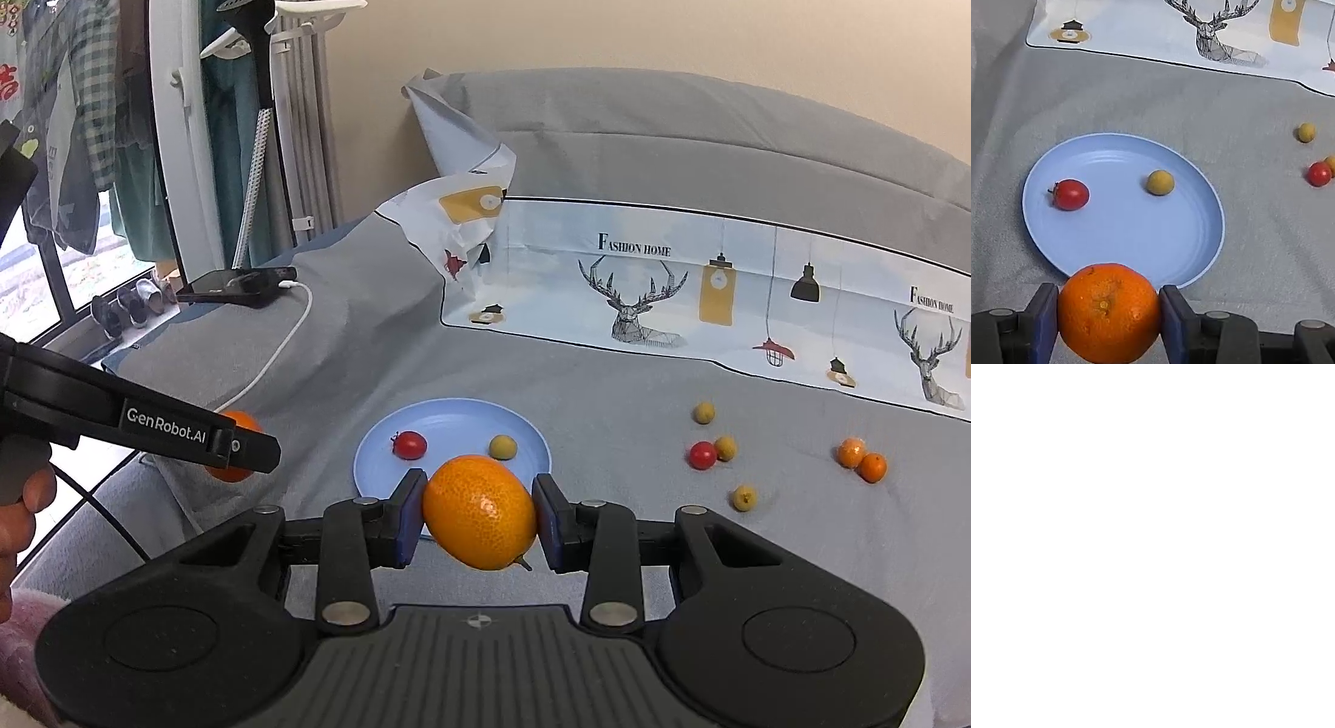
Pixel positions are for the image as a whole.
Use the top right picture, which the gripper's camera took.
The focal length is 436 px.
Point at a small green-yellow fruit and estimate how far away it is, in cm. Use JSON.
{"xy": [1160, 182], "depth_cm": 44.9}
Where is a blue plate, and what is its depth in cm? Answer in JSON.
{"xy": [1124, 234], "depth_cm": 41.8}
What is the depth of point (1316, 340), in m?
0.09
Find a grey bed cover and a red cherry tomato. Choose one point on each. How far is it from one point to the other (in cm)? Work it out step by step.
Grey bed cover: at (1270, 266), depth ≈ 42.4 cm
Red cherry tomato: at (1070, 194), depth ≈ 41.3 cm
Gap in the image plane ≈ 21.6 cm
Depth gap = 42.4 − 41.3 = 1.1 cm
Straight-line distance = √(gap in the image plane² + depth gap²) = √(21.6² + 1.1²) = 21.6 cm
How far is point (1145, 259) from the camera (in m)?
0.40
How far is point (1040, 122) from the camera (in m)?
0.51
